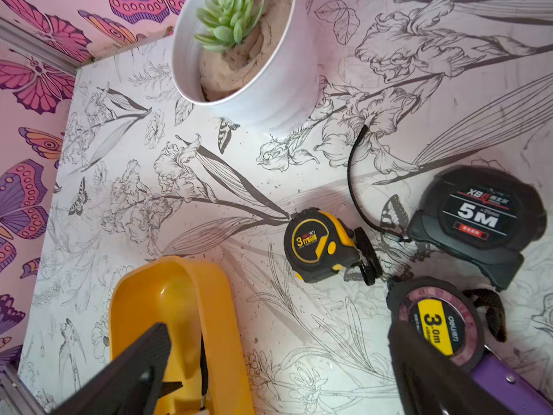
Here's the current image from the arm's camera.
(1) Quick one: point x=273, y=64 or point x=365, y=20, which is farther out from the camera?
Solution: Point x=365, y=20
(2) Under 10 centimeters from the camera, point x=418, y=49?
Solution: No
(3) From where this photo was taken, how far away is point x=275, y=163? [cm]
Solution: 28.7 centimeters
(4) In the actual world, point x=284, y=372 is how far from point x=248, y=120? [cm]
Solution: 24.6 centimeters
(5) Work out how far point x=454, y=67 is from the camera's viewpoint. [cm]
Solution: 20.8 centimeters
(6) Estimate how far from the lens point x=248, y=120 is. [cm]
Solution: 21.4 centimeters
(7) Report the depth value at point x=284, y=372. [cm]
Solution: 25.3 centimeters
